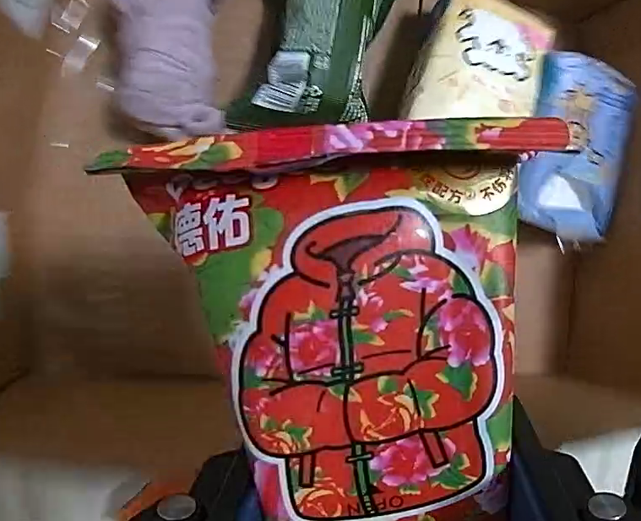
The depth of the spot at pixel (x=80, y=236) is 22.3 centimeters.
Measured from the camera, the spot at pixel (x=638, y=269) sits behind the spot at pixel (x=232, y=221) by 15.0 centimeters.
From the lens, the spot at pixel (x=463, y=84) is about 21.2 centimeters away.
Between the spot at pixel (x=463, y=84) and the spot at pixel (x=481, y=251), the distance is 15.4 centimeters.
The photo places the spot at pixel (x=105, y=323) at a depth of 22.8 centimeters.
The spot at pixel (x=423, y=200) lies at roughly 8.1 centimeters from the camera.
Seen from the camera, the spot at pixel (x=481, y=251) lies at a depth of 8.2 centimeters.
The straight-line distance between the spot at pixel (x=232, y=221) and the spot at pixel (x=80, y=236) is 17.0 centimeters.
